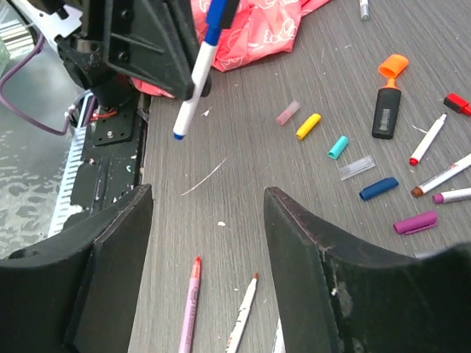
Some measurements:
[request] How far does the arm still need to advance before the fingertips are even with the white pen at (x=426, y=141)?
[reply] 7.0 in along the approach axis.
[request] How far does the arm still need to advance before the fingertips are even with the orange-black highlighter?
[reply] 9.4 in along the approach axis.
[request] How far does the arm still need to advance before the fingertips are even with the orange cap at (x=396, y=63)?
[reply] 12.0 in along the approach axis.
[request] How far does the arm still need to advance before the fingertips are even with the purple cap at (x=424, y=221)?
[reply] 3.2 in along the approach axis.
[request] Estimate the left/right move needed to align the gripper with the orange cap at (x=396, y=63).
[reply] It comes to 10.1 in right.
